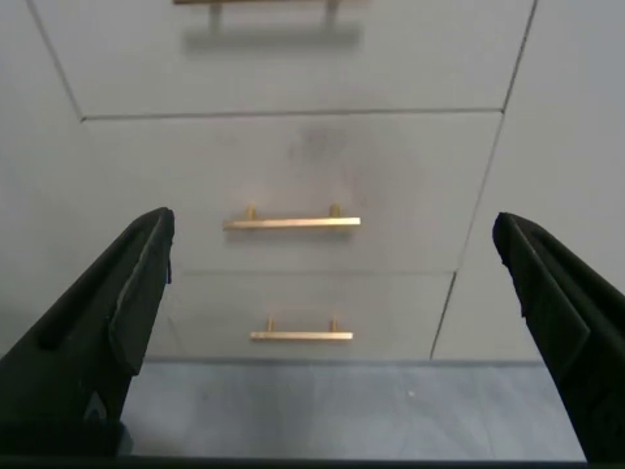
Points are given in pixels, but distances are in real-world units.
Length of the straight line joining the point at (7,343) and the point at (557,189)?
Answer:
approx. 893 millimeters
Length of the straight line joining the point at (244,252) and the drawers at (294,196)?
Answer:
approx. 116 millimeters
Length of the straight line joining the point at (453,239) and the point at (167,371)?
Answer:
approx. 599 millimeters
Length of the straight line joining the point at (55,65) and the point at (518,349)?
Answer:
approx. 793 millimeters
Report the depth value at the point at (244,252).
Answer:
approx. 558 millimeters
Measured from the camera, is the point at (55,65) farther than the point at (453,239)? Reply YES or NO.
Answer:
NO
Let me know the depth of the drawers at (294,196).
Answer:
approx. 493 millimeters
